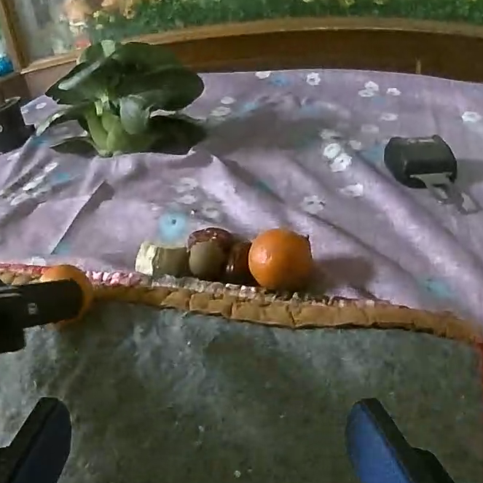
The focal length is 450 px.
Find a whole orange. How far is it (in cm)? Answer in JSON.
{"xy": [280, 262], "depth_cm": 22.9}
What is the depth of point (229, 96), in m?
0.531
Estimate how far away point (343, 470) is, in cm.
15.8
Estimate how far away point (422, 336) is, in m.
0.185
